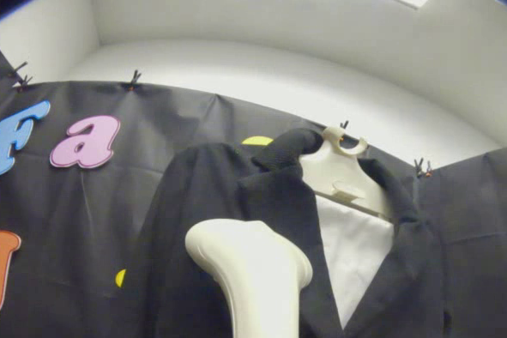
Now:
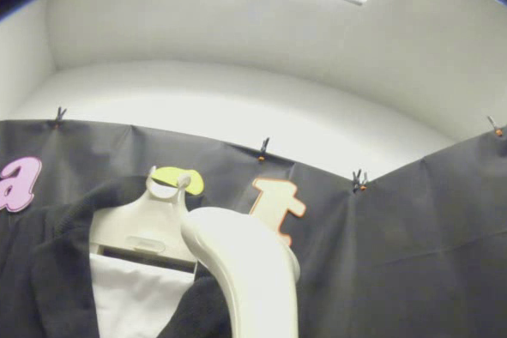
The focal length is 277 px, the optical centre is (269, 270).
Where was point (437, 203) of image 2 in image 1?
[496, 194]
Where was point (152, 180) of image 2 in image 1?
[333, 135]
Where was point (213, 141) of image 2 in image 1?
[297, 117]
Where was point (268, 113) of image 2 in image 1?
[336, 98]
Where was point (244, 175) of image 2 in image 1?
hidden
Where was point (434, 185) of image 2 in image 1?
[496, 178]
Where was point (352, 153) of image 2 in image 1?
[411, 143]
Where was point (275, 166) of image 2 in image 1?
hidden
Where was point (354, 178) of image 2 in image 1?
[417, 165]
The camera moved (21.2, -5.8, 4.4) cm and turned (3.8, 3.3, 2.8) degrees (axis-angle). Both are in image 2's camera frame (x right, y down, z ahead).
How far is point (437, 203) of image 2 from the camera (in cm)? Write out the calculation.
Same point in image 1: (496, 194)
Lens distortion: too large to triangulate
Depth by eye ≈ 61.0 cm
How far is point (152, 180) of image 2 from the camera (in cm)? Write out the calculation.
Same point in image 1: (333, 135)
Lens distortion: too large to triangulate
Depth by eye ≈ 31.7 cm
